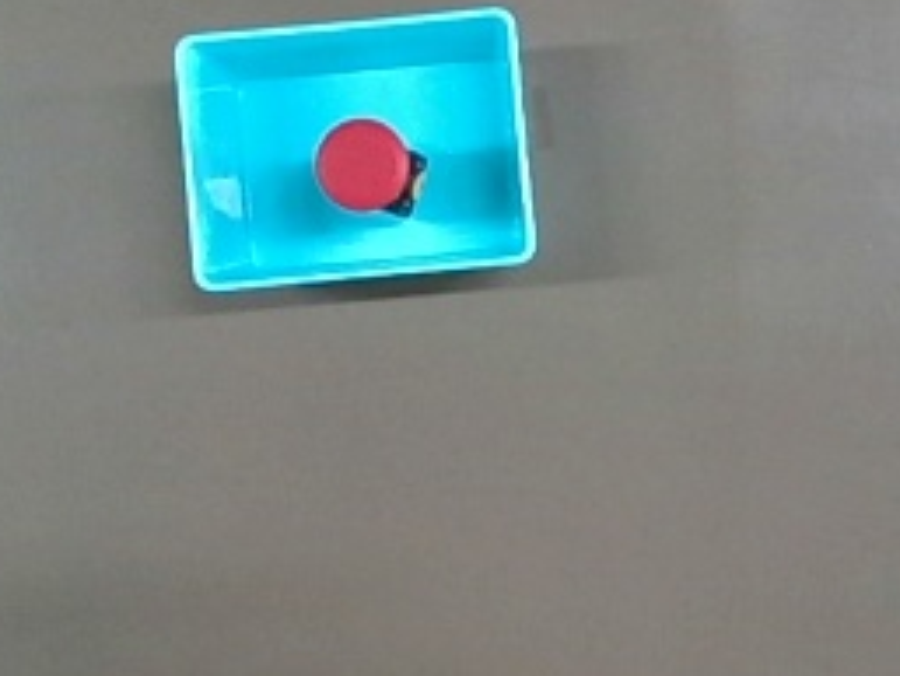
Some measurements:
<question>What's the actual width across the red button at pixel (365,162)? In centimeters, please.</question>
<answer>4.4</answer>
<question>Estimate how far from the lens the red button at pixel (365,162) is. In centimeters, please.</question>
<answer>56.0</answer>
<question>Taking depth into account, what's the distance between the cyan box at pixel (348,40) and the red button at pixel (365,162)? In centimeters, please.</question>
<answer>6.5</answer>
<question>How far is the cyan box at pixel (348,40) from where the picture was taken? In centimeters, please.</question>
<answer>59.1</answer>
